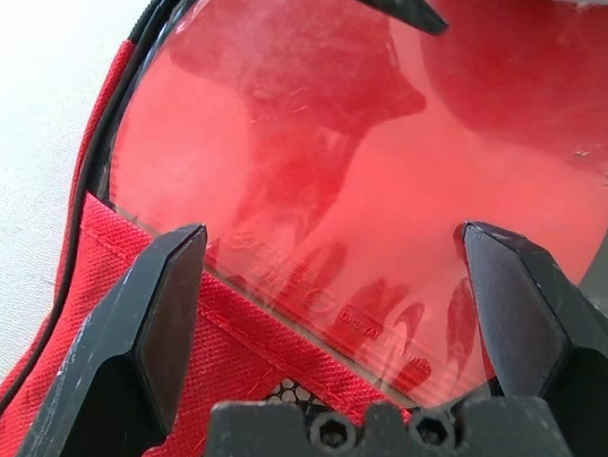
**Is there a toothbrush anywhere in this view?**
No, there is no toothbrush in view.

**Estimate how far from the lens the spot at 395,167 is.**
Around 139mm.

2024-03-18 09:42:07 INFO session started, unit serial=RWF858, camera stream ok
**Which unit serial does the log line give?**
The unit serial in the log line is RWF858.

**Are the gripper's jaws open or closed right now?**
The gripper is open, with a wide gap between its jaws.

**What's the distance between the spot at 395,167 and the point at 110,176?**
approx 94mm

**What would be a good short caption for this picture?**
Gripper over a shiny red surface

